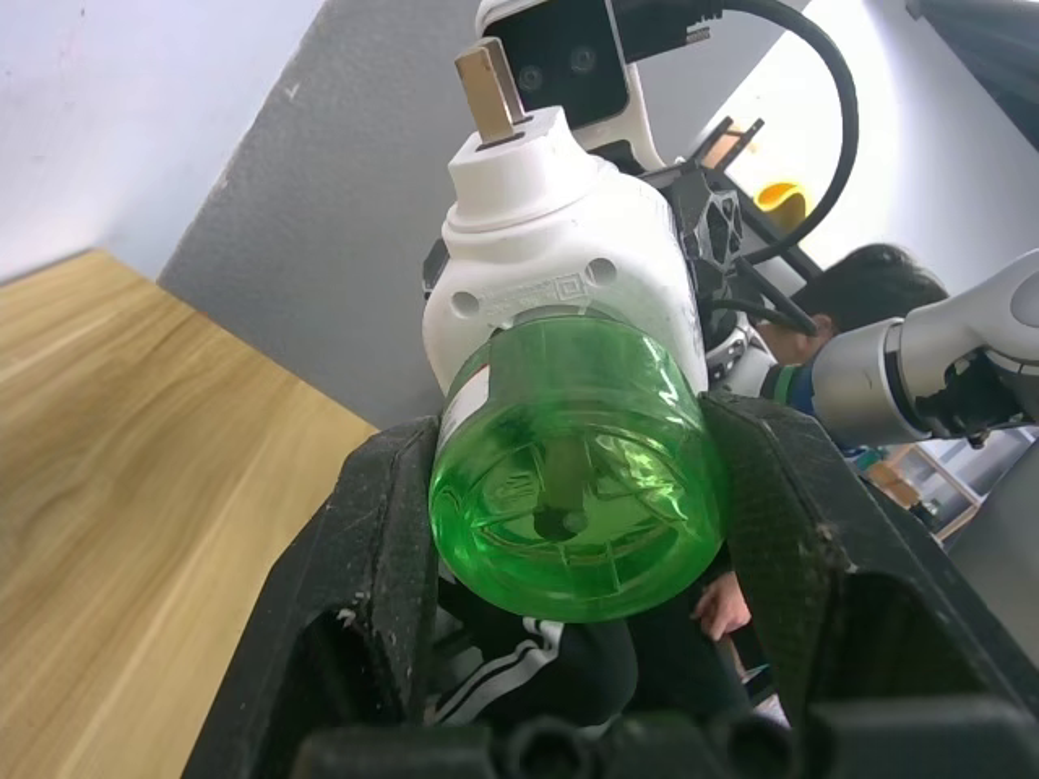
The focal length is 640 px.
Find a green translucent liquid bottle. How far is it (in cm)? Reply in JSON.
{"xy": [578, 487], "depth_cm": 9.1}
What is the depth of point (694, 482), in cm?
8.8
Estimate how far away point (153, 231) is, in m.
0.573
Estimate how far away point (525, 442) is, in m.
0.088
